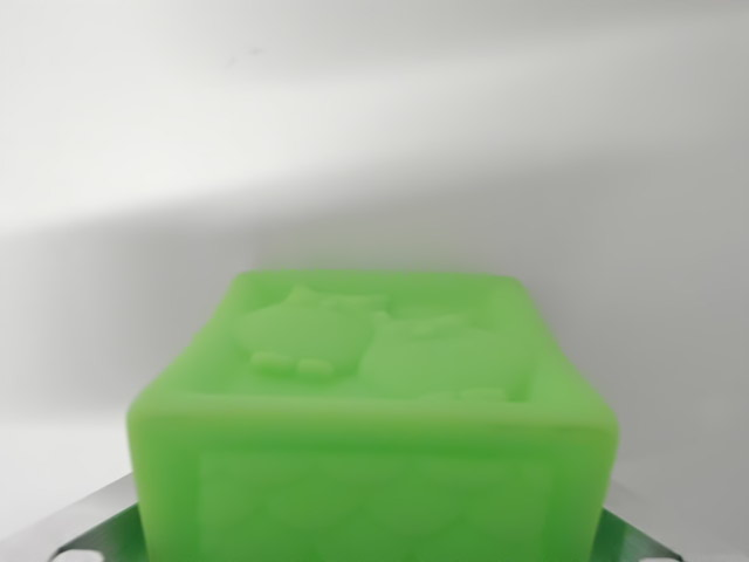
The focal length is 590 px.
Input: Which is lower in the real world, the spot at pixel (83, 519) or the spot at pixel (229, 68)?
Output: The spot at pixel (229, 68)
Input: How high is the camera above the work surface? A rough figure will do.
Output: 11 centimetres
